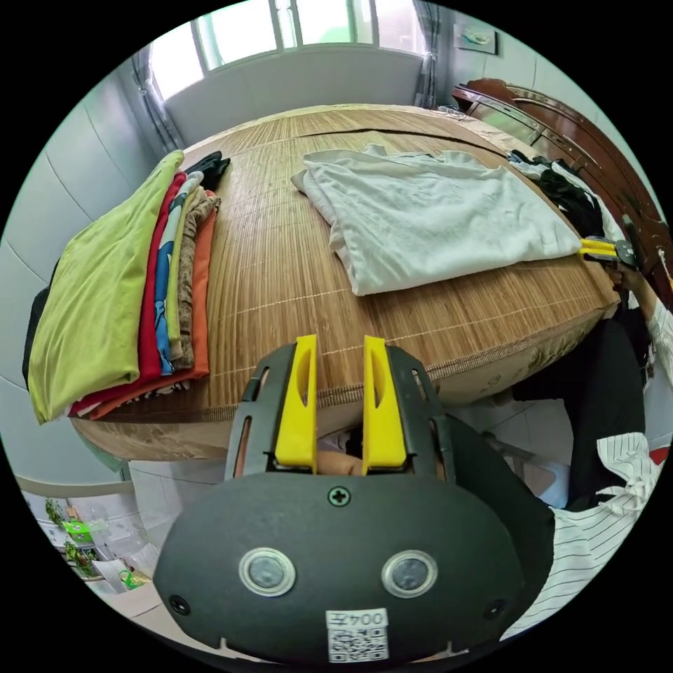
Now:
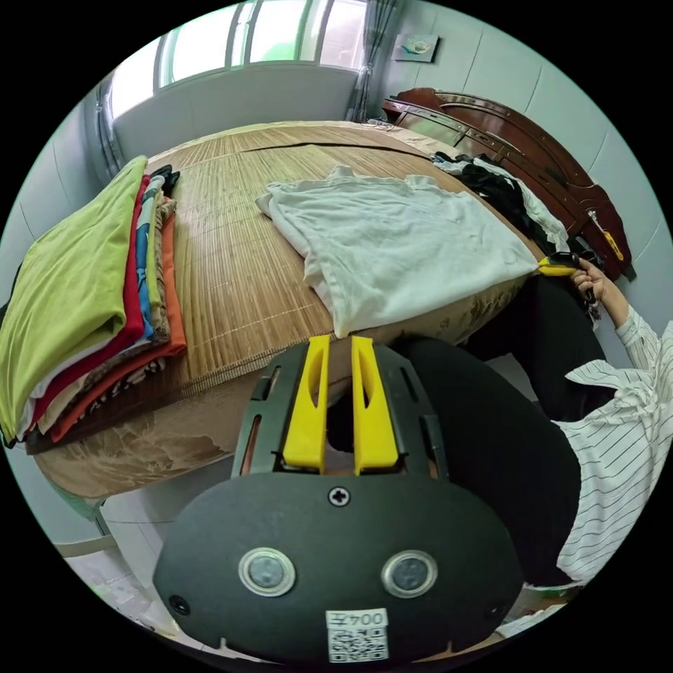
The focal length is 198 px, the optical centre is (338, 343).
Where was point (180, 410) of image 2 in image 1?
[200, 427]
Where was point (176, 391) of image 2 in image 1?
[197, 413]
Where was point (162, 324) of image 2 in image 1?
[185, 353]
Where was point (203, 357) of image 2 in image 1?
[223, 388]
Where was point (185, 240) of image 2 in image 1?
[222, 245]
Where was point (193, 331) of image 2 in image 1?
[217, 358]
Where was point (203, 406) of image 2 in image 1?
[220, 429]
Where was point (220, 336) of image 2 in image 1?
[240, 370]
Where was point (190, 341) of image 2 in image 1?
[213, 368]
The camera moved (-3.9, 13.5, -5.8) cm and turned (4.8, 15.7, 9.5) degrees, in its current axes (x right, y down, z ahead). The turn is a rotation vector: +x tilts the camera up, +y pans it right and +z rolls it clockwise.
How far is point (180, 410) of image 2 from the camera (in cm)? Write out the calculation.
Match in image 1: (200, 427)
Lens distortion: too large to triangulate
Depth ≈ 30.1 cm
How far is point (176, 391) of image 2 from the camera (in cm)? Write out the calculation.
Match in image 1: (197, 413)
Lens distortion: too large to triangulate
Depth ≈ 29.5 cm
